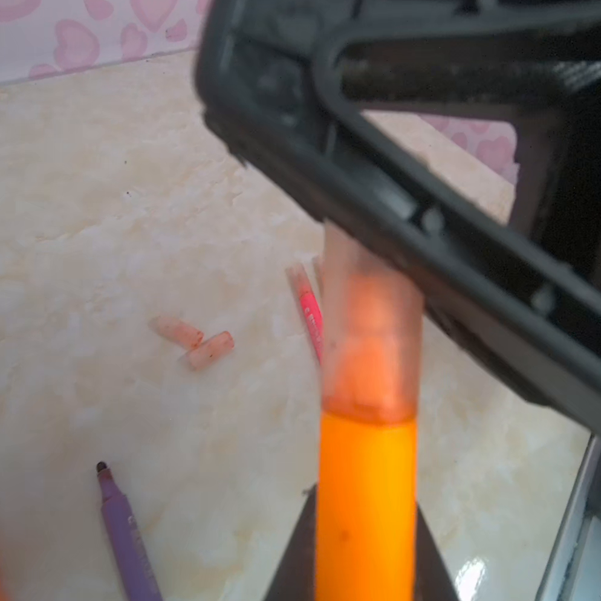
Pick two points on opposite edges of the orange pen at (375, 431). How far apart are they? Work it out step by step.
True size ≈ 1.6 cm
Opposite edges: (321, 430), (416, 433)
Size in the image = √((416 − 321)² + (433 − 430)²) = 95 px
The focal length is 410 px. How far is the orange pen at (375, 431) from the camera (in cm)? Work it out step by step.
Depth = focal length × true size ÷ size in the image = 410 × 1.6 ÷ 95 = 6.9 cm
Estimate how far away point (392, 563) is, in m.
0.064
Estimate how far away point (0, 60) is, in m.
0.480
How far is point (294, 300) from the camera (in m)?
0.397
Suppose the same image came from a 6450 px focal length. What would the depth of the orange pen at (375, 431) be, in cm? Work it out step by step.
Depth = focal length × true size ÷ size in the image = 6450 × 1.6 ÷ 95 = 108.6 cm
